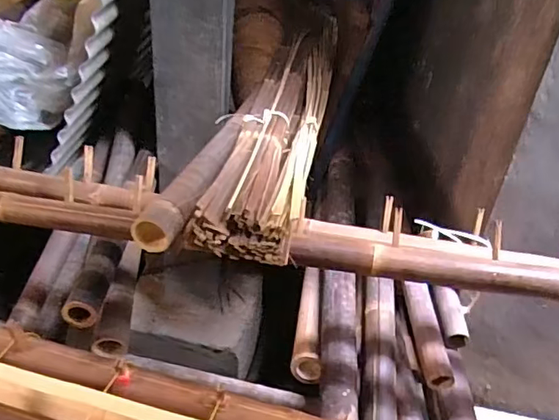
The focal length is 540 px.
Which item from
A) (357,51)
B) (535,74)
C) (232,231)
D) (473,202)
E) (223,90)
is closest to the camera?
(232,231)

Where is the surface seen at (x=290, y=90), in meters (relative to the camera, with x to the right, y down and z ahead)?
(0.029, -0.321, 1.442)

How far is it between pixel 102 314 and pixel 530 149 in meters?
1.018

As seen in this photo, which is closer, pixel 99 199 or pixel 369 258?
pixel 369 258

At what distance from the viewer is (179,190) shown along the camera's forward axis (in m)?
1.048

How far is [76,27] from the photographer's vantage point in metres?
1.432

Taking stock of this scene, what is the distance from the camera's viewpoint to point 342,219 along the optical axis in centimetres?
167.9

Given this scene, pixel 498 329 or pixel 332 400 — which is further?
pixel 498 329

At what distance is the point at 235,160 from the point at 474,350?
35.81 inches

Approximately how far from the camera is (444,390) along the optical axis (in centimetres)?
122.8

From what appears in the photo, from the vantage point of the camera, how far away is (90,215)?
109.5 cm

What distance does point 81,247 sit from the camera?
1.562 metres

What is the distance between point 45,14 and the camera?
5.328 ft

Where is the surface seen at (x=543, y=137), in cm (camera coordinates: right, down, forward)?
(54.4, -14.9, 110.5)

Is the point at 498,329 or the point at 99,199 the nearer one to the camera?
the point at 99,199

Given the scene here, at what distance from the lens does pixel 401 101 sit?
5.723 feet

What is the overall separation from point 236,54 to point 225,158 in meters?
1.039

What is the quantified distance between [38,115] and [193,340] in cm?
95.3

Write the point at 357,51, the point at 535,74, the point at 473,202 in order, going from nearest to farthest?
the point at 535,74 < the point at 473,202 < the point at 357,51

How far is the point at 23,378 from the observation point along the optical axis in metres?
0.716

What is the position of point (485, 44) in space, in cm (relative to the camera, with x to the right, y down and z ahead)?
(48.9, -39.3, 127.2)

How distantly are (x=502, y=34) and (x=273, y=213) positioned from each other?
706 millimetres

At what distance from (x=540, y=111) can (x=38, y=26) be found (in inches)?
55.37
